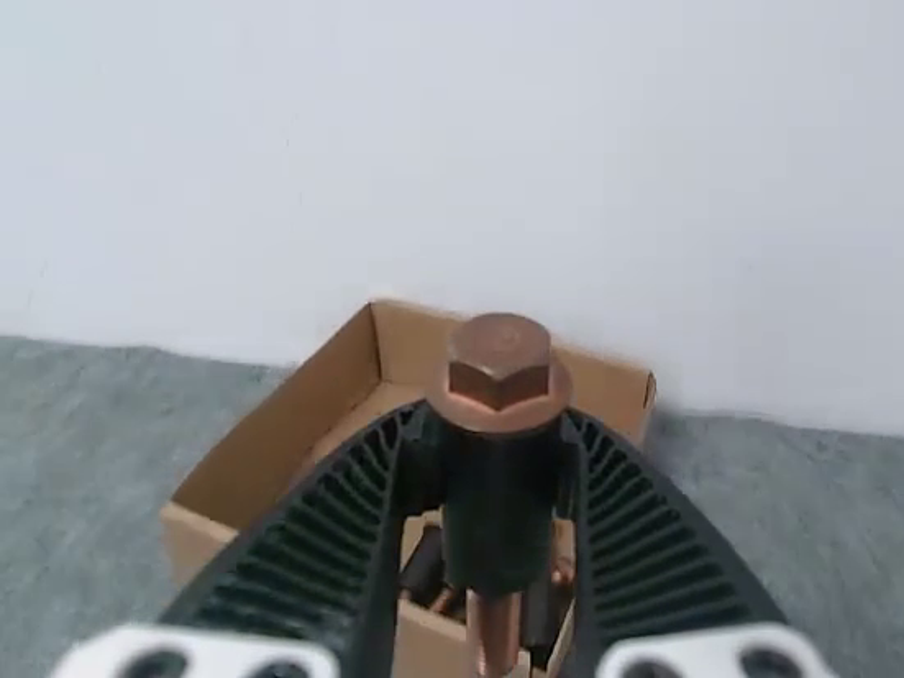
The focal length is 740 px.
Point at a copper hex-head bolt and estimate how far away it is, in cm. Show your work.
Location: (504, 383)
Opposite edges: (449, 355), (569, 400)
Apparent span = √((569 − 449)² + (400 − 355)²) = 128 px
Real span ≈ 2.0 cm
Distance from the camera = focal length × real span ÷ apparent span = 740 × 2.0 ÷ 128 = 11.6 cm
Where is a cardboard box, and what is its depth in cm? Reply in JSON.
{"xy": [373, 366], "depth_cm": 49.1}
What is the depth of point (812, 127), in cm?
38.6
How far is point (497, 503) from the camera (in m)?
0.117
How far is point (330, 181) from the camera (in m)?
0.439
